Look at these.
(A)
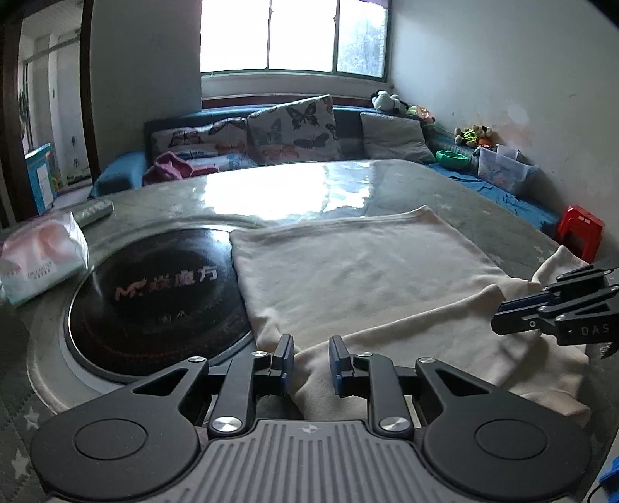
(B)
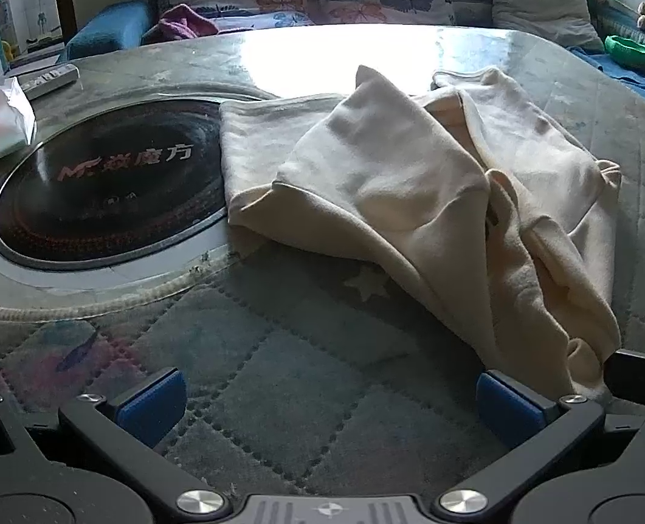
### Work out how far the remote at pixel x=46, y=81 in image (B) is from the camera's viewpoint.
0.446m.

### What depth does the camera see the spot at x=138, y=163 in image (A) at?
1.213m.

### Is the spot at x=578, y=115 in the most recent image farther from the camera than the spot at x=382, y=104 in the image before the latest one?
No.

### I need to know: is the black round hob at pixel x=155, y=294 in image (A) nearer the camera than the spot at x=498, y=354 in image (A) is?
No.

